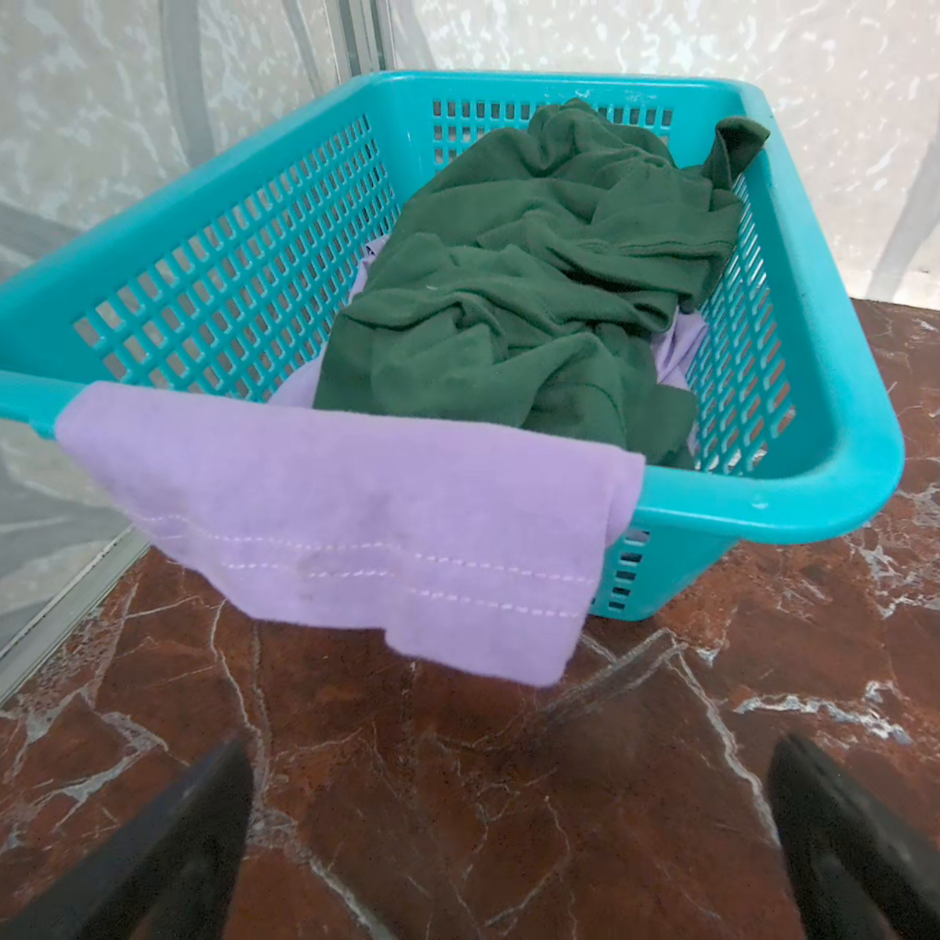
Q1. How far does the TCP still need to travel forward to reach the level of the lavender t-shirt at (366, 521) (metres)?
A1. Roughly 0.031 m.

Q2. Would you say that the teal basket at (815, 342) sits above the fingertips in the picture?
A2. Yes.

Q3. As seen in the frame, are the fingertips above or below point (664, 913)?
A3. The fingertips appear above point (664, 913) in the frame.

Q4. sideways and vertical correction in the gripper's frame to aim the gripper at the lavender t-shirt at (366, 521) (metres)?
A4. Go 0.029 m to the left and 0.030 m up.

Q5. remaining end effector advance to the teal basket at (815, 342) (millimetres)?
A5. About 80 mm.

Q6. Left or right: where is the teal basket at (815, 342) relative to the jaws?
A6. Looks like right.

